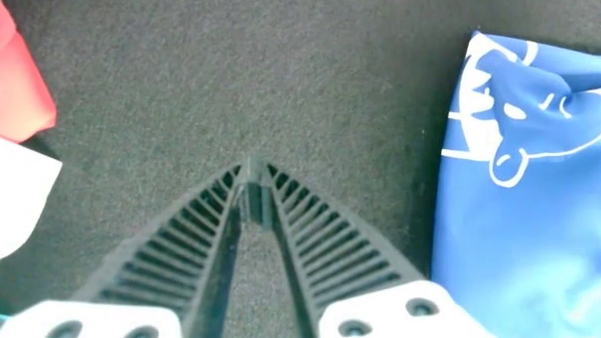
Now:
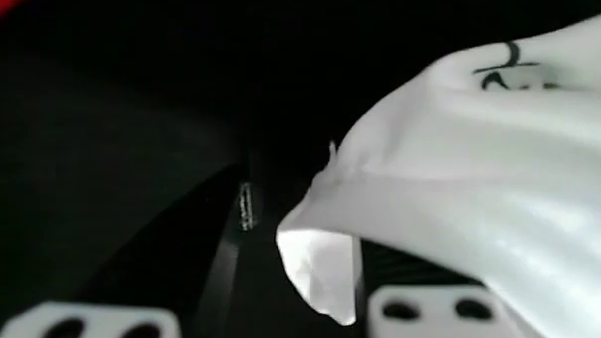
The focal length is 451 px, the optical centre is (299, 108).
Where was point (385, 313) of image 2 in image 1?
on the gripper
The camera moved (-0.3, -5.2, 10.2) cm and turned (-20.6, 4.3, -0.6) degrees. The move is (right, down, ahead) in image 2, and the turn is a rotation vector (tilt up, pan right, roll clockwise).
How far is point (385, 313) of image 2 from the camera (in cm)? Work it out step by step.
Match in image 1: it moves with the camera, so can't triangulate
Estimated depth ≈ 7.7 cm
